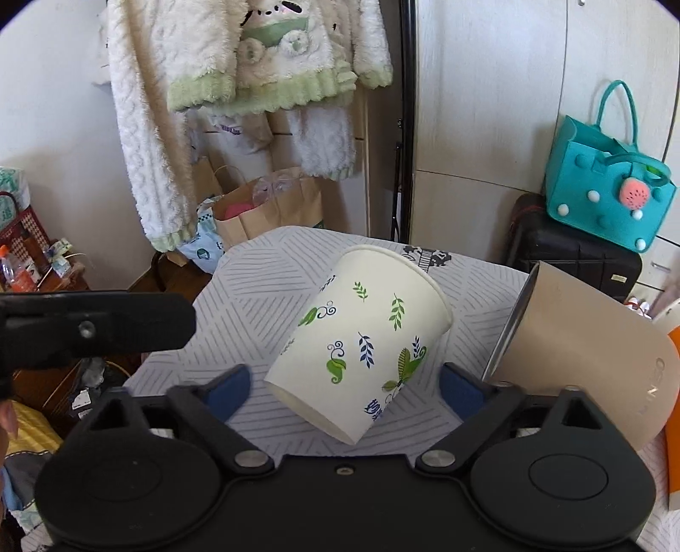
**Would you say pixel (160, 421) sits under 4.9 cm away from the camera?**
no

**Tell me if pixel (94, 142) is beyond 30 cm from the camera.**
yes

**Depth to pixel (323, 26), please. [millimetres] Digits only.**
383

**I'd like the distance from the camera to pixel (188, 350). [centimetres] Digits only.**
19.2

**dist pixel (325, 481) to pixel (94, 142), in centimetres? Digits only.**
129.0

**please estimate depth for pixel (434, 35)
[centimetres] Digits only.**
52.1

